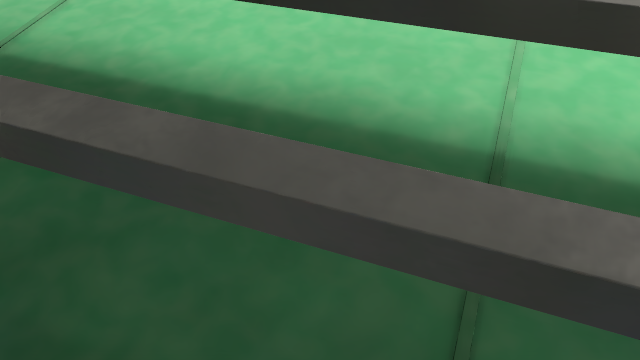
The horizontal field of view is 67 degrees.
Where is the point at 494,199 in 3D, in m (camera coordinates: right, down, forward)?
(0.127, 0.014, 0.351)

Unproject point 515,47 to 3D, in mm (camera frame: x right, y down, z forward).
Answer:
(357, -242, 881)

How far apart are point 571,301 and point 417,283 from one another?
25.5cm

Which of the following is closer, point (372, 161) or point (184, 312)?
point (372, 161)

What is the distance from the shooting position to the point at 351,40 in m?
0.935

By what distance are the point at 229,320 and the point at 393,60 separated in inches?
21.85

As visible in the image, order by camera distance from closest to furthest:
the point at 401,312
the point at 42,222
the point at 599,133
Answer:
the point at 401,312 → the point at 42,222 → the point at 599,133

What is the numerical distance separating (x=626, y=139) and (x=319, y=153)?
558 millimetres

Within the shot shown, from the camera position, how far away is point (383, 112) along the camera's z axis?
0.788 m

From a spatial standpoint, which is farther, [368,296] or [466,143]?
[466,143]

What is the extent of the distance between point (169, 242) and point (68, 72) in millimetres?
490

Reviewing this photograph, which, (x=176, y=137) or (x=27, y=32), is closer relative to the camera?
(x=176, y=137)

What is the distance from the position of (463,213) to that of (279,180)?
0.140m

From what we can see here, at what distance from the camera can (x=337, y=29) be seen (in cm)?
96.5

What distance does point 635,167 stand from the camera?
67.7cm

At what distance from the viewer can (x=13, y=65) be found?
947 mm

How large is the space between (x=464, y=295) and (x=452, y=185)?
0.817 feet

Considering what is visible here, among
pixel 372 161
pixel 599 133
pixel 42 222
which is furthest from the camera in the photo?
pixel 599 133

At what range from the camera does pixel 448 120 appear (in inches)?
30.14

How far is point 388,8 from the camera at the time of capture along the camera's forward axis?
0.618 metres

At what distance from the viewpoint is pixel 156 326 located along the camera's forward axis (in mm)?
559

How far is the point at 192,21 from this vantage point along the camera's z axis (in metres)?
1.020

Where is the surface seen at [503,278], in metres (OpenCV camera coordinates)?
(0.129, 0.069, 0.340)
